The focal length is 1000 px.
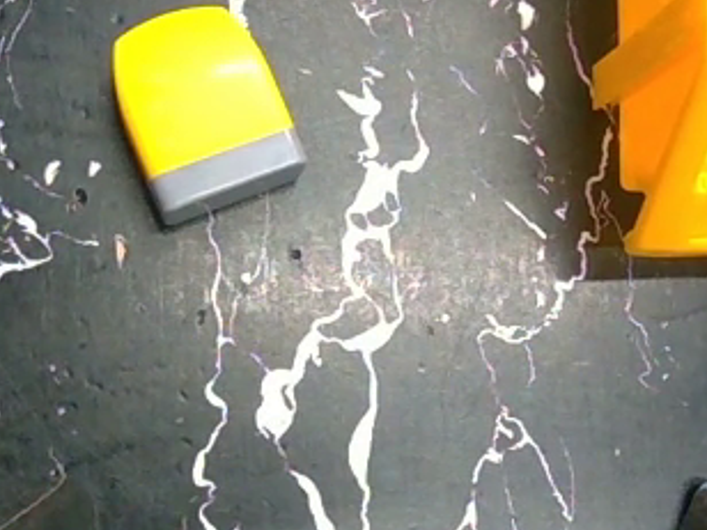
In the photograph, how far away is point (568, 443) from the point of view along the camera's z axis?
306 millimetres

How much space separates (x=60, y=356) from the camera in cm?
28.4

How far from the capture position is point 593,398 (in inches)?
12.21

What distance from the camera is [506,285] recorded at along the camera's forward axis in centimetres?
31.1

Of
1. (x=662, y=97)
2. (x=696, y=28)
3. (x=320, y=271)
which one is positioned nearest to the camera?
(x=696, y=28)

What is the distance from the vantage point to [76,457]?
28.1 centimetres

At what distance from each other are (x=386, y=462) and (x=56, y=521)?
0.563ft

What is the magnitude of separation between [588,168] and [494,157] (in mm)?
32

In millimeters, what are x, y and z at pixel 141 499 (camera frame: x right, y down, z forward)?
(-61, 67, 282)

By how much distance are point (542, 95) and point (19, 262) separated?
0.550ft

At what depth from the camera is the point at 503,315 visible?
30.9 centimetres

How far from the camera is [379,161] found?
12.20 inches

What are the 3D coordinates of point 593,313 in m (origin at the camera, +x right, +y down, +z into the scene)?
(0.077, 0.016, 0.315)

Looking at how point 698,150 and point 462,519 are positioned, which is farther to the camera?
point 462,519

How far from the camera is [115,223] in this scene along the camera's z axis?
0.961ft

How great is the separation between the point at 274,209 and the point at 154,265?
0.039 metres

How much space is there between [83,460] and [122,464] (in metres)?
0.011

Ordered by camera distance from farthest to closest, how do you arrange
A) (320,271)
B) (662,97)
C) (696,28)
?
1. (320,271)
2. (662,97)
3. (696,28)

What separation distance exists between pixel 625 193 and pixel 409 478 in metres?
0.116

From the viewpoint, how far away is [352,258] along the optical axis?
0.995ft

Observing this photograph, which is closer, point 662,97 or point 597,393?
point 662,97

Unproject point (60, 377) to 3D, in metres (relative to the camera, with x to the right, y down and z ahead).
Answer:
(-0.083, 0.032, 0.283)

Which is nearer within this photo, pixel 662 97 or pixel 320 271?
pixel 662 97
